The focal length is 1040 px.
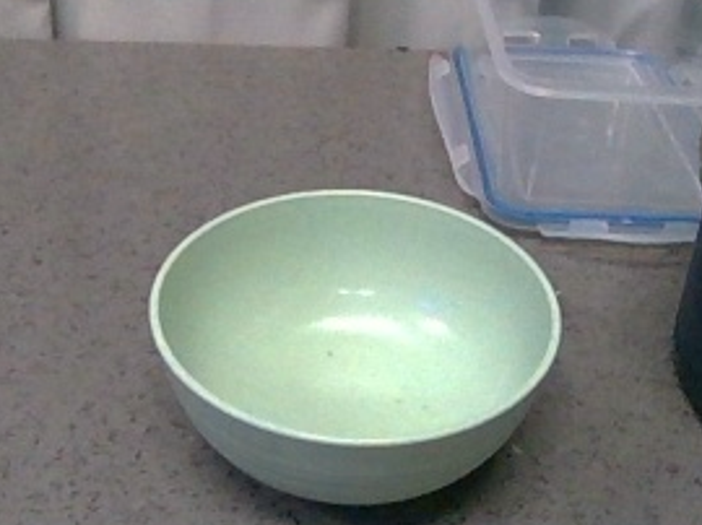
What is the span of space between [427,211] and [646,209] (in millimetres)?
142

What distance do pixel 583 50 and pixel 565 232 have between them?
23.0 centimetres

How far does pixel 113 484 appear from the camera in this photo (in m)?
0.36

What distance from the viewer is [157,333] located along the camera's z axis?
32.8cm

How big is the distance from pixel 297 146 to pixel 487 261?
0.20 m

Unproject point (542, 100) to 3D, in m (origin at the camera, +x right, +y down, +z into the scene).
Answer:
(0.084, -0.073, 0.463)

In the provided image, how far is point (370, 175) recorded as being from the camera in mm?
541

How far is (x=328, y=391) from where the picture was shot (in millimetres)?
393

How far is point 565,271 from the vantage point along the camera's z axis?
1.567 ft

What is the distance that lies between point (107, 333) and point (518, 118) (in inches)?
8.07

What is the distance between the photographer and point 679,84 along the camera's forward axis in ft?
2.08

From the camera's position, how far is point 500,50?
486 mm

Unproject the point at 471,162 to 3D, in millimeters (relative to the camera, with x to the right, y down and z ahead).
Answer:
(61, -52, 536)

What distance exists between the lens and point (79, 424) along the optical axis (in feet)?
1.24

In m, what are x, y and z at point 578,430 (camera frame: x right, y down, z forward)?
(0.083, 0.061, 0.393)

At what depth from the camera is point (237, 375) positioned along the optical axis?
387mm

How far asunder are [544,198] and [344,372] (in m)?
0.15

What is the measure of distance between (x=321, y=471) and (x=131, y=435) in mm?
96
